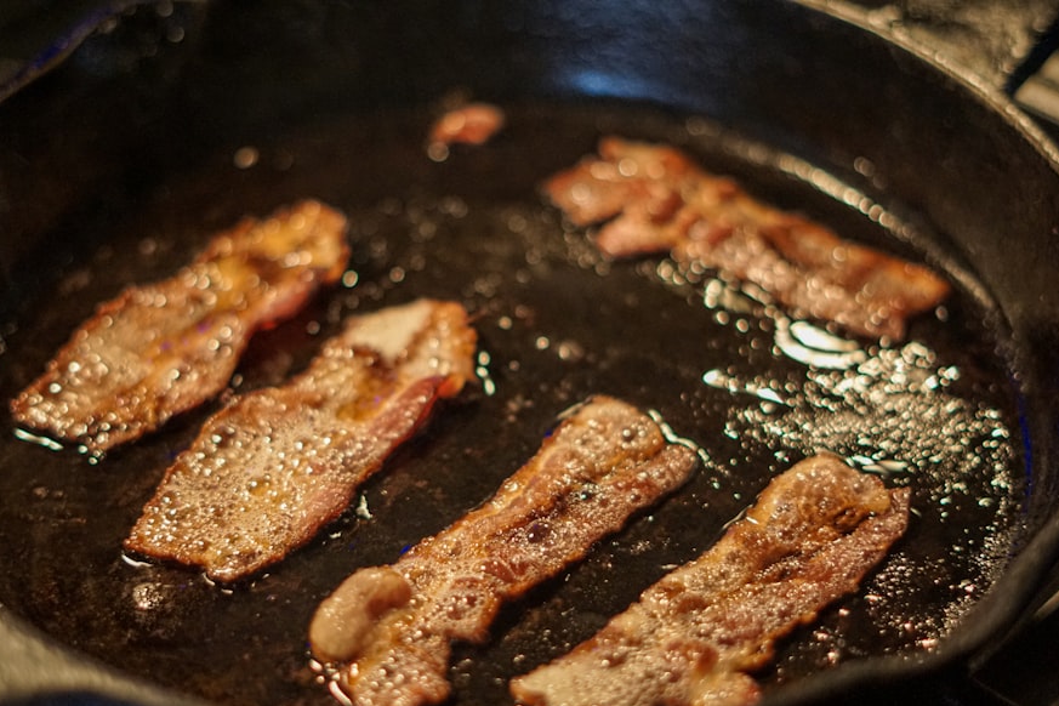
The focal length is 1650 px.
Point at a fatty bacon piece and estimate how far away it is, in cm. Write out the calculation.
Pixel: (740, 235)
Endpoints: (558, 174), (929, 308)
Span in pixels = sqrt((929 - 558)**2 + (308 - 174)**2) = 394 px
Real span ~ 10.5 cm
Depth = focal length * real span / span in pixels = 1650 * 10.5 / 394 = 44.0 cm
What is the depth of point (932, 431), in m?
0.392
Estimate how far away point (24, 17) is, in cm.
51.7
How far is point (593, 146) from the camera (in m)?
0.479
